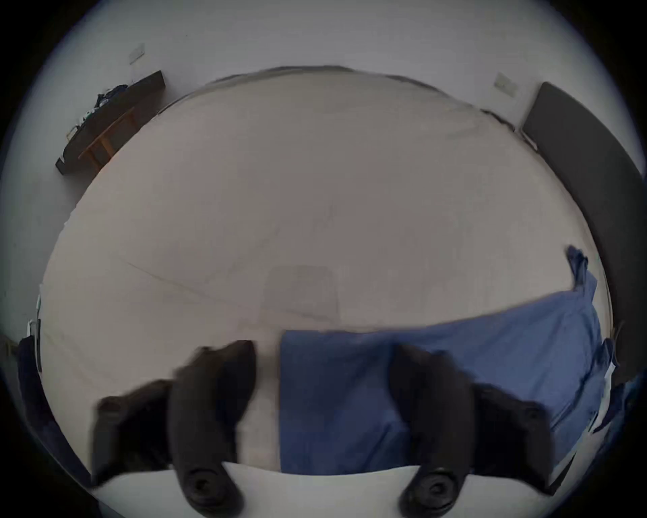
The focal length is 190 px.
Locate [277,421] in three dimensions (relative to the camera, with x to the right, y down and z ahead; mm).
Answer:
(-29, 103, 92)

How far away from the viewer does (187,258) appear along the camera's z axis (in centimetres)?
14.5

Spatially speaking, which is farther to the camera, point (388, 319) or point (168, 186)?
point (168, 186)

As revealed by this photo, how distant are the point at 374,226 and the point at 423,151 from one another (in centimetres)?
18.6

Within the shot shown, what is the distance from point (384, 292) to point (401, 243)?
1.91 inches

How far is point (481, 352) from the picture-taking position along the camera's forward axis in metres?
0.11

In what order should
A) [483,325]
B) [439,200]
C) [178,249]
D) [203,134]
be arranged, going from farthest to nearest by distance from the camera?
[203,134] > [439,200] > [178,249] > [483,325]

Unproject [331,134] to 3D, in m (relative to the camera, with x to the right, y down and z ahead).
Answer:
(0.011, -0.185, 0.243)

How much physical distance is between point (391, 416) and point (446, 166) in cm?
30.5

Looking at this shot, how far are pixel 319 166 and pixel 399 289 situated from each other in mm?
158

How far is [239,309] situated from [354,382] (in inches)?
3.69

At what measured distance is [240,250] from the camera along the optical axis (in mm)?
150

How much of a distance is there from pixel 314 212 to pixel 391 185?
0.09 m

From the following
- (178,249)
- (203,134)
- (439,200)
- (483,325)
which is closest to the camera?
(483,325)

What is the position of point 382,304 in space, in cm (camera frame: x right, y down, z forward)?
(4.2, 3.2, 13.1)

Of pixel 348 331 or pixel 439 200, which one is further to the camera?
pixel 439 200

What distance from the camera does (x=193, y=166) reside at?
213 millimetres

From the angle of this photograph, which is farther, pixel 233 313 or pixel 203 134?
pixel 203 134

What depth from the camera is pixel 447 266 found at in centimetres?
14.6

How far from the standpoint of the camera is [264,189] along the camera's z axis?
7.25 inches

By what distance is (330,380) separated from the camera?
0.348 feet

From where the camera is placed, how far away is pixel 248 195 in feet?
0.59

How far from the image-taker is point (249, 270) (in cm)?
14.1
